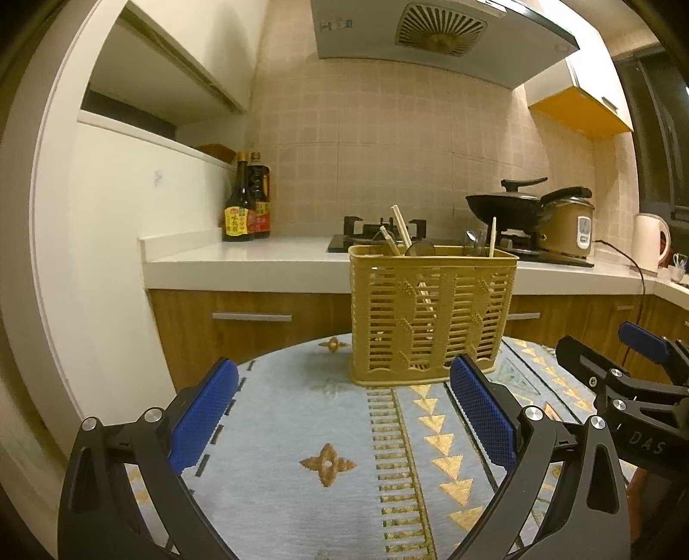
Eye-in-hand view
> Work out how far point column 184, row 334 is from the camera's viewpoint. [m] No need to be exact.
0.44
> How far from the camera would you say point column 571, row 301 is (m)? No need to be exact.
0.43
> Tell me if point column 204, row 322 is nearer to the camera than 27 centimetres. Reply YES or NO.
NO
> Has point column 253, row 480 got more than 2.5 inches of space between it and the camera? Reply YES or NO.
YES
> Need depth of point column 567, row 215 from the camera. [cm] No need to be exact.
72
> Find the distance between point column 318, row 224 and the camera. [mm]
961
